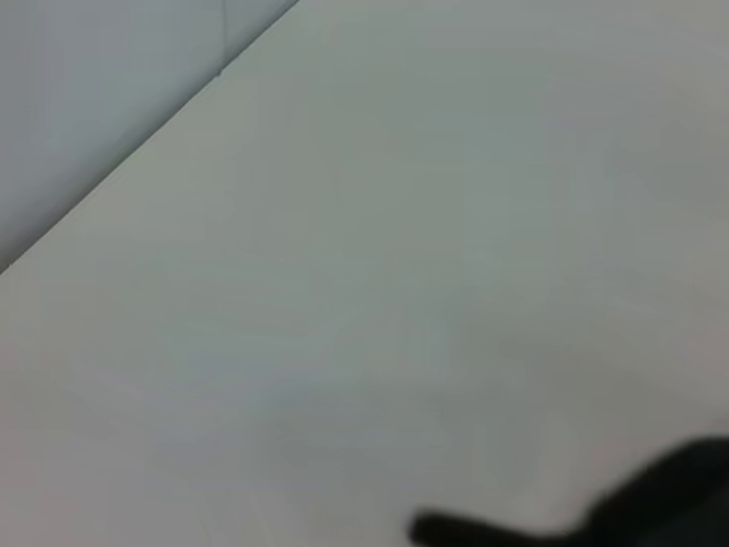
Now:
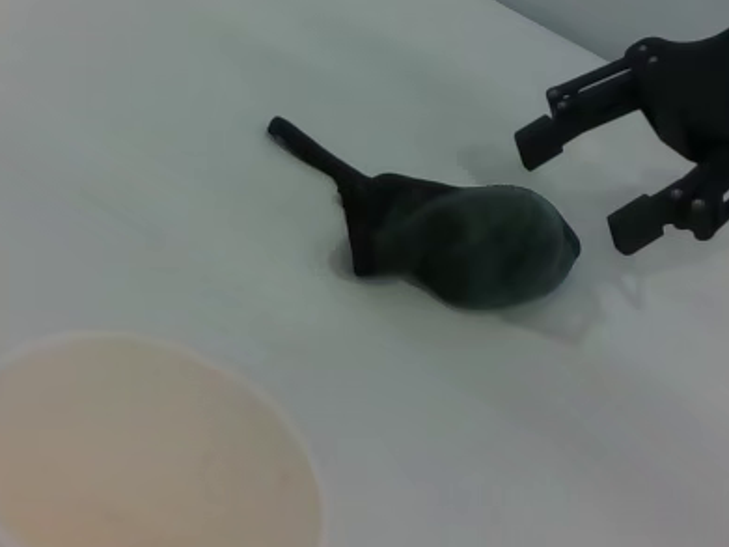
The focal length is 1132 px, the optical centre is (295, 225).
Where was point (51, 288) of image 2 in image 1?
[380, 518]
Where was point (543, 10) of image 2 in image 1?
out of view
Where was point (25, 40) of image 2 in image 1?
[253, 191]
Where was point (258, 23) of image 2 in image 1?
[454, 48]
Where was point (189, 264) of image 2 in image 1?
[491, 427]
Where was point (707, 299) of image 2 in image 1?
out of view
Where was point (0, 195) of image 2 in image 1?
[299, 414]
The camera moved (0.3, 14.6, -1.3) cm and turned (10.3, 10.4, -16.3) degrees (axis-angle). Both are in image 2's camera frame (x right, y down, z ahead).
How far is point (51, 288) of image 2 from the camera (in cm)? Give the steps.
In image 1: (380, 518)
Lens distortion: small
With the camera's turn undone = (380, 518) rotated by (-10.3, -10.4, 16.3) degrees = (52, 733)
Parallax in y = 733 - 288 = 445 px
Pixels from centre = 733 - 225 = 508 px
Depth = (focal length * move down - pixels from centre * move ahead) / parallax = (1132 * 14.6 - 508 * (-1.3)) / 445 = (16527.2 - (-660.4)) / 445 = 17187.6 / 445 = 38.6 cm
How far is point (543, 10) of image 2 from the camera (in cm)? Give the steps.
In image 1: out of view, so can't triangulate
Depth by eye ~ 89.6 cm
